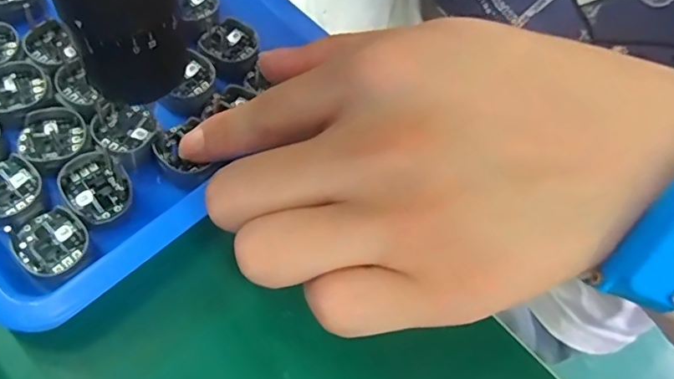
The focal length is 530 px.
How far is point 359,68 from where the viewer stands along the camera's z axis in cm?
15.2

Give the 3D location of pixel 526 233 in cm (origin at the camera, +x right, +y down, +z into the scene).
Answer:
(4.7, 1.2, 14.8)

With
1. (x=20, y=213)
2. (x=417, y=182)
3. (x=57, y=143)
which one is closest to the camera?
(x=417, y=182)

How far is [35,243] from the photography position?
17.8 centimetres

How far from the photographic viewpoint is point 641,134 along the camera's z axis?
0.15 m

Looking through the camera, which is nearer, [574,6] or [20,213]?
[20,213]

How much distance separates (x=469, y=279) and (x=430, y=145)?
0.118 feet

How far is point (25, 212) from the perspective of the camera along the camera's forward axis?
0.18 metres

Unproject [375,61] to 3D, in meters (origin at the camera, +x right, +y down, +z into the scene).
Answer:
(0.010, -0.035, 0.151)

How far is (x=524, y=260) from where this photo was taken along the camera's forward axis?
150mm

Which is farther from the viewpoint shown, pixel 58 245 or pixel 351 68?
pixel 58 245

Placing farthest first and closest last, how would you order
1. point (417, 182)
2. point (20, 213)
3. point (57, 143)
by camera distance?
point (57, 143) > point (20, 213) > point (417, 182)

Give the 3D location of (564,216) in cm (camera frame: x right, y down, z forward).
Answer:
(5.6, 0.7, 15.0)

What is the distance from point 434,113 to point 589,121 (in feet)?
0.12

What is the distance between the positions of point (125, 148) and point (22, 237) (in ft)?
0.17

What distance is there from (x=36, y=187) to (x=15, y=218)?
16mm

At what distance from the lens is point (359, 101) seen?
0.15 m

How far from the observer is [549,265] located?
0.498ft

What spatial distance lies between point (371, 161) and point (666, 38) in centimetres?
16.5

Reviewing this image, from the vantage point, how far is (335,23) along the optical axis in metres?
0.39

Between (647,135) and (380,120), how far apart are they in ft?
0.21

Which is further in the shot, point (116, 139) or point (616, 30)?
point (616, 30)

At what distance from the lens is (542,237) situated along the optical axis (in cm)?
14.9
